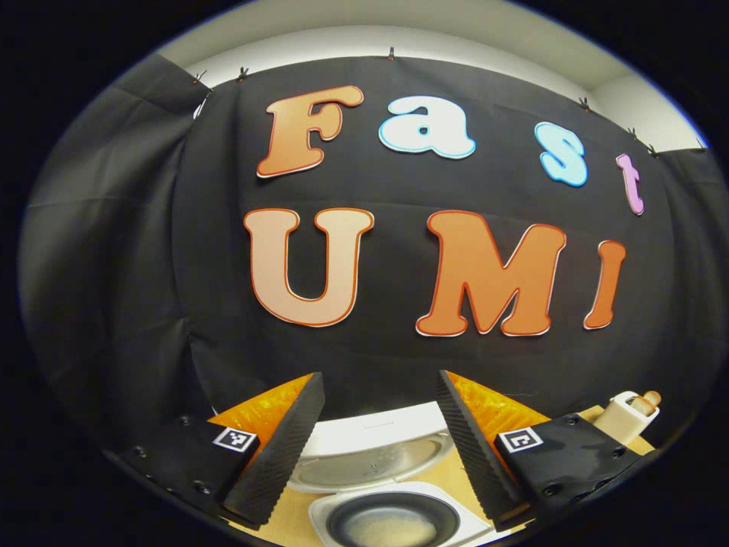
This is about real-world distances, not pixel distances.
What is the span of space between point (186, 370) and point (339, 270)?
0.659m

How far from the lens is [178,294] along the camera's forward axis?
2.009 feet

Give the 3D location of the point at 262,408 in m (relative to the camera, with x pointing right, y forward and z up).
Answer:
(-0.052, 0.095, -0.075)

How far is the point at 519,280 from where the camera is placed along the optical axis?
459 mm

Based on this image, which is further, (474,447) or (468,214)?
(468,214)

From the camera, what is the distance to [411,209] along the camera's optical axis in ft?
1.569

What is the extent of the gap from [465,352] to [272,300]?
48.4 centimetres

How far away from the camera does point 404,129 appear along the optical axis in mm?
466

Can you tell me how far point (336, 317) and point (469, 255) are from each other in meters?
0.328

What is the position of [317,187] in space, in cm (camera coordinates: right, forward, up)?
(-11.2, 52.5, 22.6)

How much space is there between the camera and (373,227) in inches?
19.64

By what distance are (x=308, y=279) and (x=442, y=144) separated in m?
0.469

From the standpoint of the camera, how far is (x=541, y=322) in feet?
1.541

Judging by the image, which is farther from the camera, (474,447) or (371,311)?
(371,311)

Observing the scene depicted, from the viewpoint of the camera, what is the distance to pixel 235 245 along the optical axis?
24.79 inches

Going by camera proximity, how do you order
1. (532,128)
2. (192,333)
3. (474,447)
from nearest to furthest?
(474,447), (532,128), (192,333)

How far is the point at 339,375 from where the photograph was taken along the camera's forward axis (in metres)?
0.549
